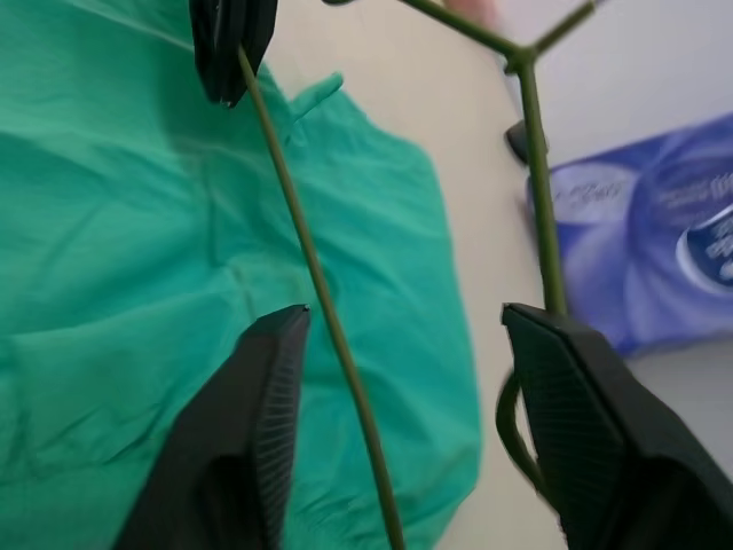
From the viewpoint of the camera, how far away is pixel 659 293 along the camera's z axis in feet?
1.544

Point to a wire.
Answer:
(309, 251)

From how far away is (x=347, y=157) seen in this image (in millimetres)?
333

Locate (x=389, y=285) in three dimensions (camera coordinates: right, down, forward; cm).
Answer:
(1.9, 0.7, 30.0)

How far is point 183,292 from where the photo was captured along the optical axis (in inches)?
7.59

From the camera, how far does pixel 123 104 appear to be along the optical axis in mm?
210

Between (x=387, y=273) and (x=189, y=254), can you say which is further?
(x=387, y=273)

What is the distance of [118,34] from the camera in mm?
223

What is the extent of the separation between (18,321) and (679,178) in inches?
23.45

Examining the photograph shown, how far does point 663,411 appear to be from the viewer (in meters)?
0.063

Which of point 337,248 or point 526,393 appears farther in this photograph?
point 337,248

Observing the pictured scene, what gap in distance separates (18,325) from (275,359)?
119 millimetres

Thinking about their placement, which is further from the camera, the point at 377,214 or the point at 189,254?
the point at 377,214

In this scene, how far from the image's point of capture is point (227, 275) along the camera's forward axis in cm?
21.3

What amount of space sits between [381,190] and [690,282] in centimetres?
35.5

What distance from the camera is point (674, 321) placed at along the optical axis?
459 mm

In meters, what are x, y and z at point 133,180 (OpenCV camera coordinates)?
(-0.102, -0.042, 0.199)

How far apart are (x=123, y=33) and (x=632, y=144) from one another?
53.2 centimetres
